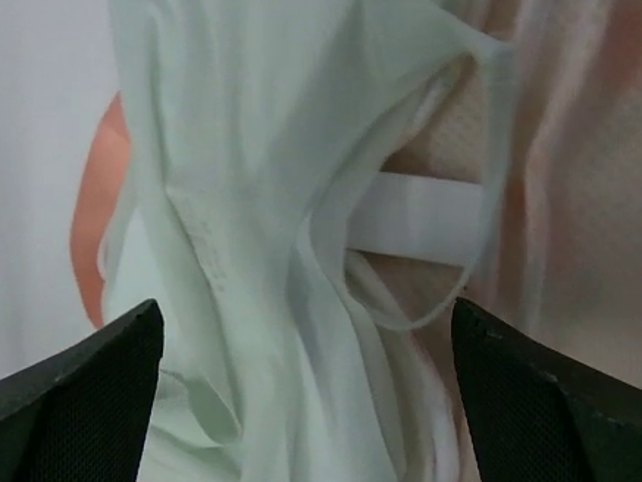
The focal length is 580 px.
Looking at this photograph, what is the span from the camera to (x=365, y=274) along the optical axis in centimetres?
16.7

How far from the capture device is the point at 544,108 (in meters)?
0.143

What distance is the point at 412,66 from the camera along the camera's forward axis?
145 millimetres

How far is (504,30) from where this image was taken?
0.140 metres

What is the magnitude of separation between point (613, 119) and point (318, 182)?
7.5cm

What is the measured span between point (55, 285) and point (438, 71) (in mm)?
278

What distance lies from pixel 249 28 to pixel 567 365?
120 mm

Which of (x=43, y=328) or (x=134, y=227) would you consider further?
(x=43, y=328)

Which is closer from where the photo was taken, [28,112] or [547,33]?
[547,33]

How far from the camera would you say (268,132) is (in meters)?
0.163

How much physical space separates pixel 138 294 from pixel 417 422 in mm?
116

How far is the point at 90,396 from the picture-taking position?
0.098 m

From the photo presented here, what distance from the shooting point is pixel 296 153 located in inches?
6.28

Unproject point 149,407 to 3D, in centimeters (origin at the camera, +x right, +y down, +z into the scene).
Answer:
(-4.0, 3.9, 13.3)

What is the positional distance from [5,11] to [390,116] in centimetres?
28.4

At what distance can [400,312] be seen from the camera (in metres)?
0.163

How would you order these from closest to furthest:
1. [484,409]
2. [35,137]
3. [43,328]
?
[484,409], [35,137], [43,328]

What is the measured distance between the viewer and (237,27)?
16.4 centimetres

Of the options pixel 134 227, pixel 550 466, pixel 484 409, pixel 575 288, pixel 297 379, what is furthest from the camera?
pixel 134 227

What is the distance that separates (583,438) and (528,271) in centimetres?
7.9

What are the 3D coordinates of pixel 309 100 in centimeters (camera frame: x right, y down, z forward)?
(-0.3, -3.8, 15.3)

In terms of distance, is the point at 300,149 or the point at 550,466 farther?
the point at 300,149

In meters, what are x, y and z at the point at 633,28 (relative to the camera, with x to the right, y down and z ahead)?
(0.070, -0.048, 0.129)
